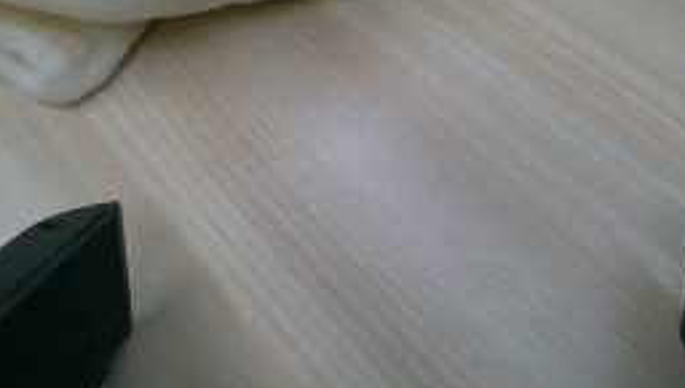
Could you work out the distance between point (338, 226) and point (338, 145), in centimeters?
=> 1.7 cm.
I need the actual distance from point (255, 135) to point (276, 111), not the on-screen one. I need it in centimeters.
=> 0.7 cm.
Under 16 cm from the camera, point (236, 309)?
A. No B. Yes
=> B. Yes
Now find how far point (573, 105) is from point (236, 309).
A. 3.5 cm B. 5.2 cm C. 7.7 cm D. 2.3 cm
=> C. 7.7 cm
